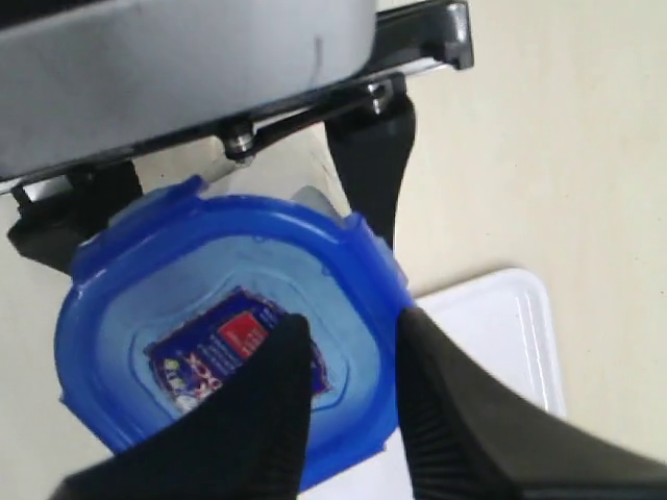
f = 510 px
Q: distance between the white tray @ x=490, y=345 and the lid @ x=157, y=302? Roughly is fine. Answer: 309 mm.
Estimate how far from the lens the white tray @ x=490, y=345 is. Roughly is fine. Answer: 375 mm.
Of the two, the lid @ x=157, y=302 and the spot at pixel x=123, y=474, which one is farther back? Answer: The lid @ x=157, y=302.
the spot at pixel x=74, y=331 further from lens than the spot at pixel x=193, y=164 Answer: No.
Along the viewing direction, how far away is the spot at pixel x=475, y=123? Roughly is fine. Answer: 343 mm.
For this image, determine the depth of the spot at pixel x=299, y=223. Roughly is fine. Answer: 110 mm.
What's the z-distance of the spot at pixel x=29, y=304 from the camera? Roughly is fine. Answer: 265 mm.
